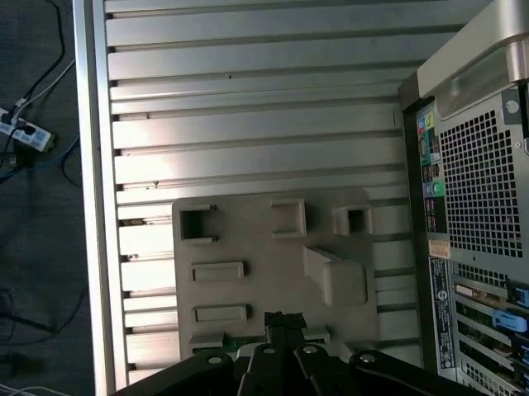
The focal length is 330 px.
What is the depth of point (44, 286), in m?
1.165
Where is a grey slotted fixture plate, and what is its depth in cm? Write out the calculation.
Pixel: (263, 242)
Edge pixels: (176, 278), (372, 265)
Span in the image = √((372 - 176)² + (278 - 265)²) = 196 px
Real span ≈ 21.6 cm
Depth = focal length × real span / span in the image = 330 × 21.6 / 196 = 36.4 cm
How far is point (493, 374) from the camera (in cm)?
29.2
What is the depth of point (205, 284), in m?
0.354
